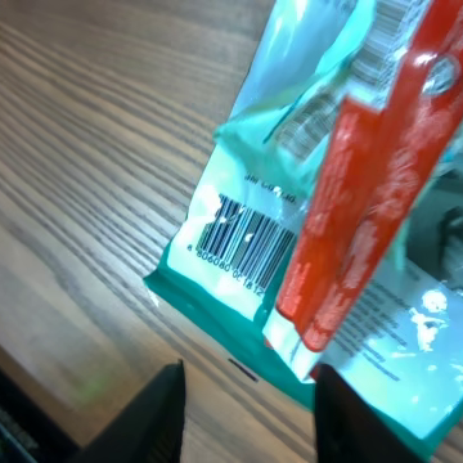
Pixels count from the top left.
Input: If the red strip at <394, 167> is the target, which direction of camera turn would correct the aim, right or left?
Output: right
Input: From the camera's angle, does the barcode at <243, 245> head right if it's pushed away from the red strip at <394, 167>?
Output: no
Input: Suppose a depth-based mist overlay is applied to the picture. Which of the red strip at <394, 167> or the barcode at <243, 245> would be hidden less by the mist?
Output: the red strip
